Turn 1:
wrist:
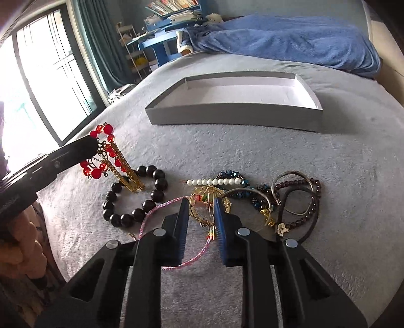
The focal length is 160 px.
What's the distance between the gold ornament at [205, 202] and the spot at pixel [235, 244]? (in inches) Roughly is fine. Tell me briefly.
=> About 3 inches.
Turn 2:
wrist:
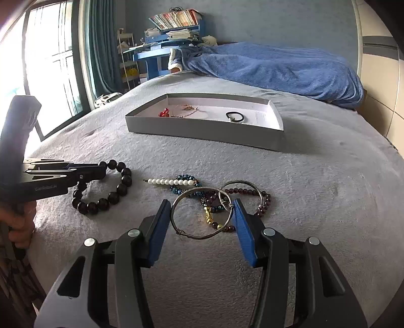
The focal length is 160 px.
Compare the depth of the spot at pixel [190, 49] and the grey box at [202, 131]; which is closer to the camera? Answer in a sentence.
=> Pretty sure it's the grey box at [202, 131].
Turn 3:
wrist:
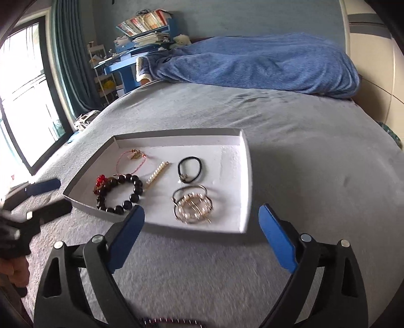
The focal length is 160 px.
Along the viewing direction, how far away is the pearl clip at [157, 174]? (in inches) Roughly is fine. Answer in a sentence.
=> That's 10 inches.
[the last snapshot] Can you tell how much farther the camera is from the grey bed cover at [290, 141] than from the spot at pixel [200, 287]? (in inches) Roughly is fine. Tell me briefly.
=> Something like 7 inches.
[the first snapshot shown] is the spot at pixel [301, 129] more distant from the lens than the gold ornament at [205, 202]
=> Yes
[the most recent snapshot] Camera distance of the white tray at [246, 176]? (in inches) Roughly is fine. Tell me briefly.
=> Approximately 7 inches.
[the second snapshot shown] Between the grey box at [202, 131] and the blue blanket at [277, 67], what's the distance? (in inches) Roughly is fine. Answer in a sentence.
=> That's roughly 35 inches.
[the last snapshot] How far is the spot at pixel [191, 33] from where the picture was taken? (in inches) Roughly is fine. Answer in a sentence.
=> The camera is 47 inches from the spot at pixel [191, 33].
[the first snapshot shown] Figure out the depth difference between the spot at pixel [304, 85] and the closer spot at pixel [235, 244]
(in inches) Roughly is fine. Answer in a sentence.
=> It's 6 inches farther away.
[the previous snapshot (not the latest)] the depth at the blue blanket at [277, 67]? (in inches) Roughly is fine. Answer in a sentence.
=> It's 29 inches away.
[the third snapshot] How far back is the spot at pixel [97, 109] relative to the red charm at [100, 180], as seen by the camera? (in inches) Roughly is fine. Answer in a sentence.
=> Depth difference is 55 inches.
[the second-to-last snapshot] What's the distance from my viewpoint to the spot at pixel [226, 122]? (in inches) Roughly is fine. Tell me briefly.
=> About 9 inches.
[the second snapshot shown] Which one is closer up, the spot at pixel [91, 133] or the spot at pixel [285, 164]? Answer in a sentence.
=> The spot at pixel [285, 164] is closest.
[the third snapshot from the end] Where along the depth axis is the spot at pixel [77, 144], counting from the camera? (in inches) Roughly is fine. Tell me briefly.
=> Estimated at 4 inches.
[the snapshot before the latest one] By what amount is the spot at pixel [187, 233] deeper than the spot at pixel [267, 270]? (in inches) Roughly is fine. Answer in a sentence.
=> Depth difference is 3 inches.
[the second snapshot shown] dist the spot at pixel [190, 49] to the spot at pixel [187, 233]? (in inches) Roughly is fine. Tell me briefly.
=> About 51 inches, straight-line.
